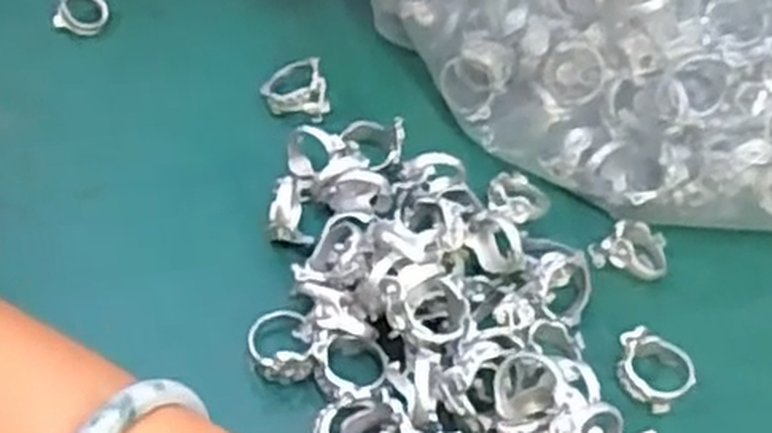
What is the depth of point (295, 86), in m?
0.41
